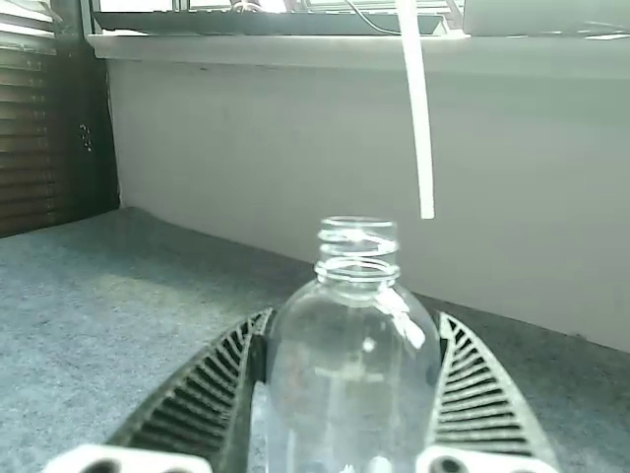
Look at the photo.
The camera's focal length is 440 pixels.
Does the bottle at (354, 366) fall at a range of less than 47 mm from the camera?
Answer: no
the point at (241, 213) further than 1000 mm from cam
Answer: no
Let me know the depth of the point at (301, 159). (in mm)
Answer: about 552 mm
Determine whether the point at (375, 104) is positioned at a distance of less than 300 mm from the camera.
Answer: no
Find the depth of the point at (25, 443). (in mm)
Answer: about 285 mm
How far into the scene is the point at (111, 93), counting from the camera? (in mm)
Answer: about 706 mm
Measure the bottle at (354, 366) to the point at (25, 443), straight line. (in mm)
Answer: about 288 mm
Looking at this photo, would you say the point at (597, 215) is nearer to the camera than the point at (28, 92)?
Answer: yes
